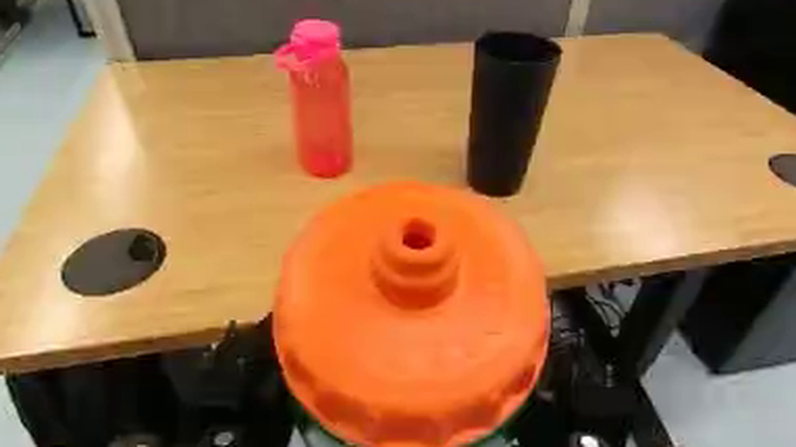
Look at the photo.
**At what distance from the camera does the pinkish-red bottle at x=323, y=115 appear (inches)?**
Roughly 22.0 in from the viewpoint.

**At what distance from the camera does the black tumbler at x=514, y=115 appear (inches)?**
Roughly 20.2 in from the viewpoint.

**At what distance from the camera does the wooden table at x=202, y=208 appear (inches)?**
Roughly 21.8 in from the viewpoint.

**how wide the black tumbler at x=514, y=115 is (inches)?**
Around 3.0 in, I'd say.

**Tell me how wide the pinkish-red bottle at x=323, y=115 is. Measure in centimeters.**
Probably around 7.0 cm.

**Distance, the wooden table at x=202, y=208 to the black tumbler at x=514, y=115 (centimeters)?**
Approximately 35.6 cm.

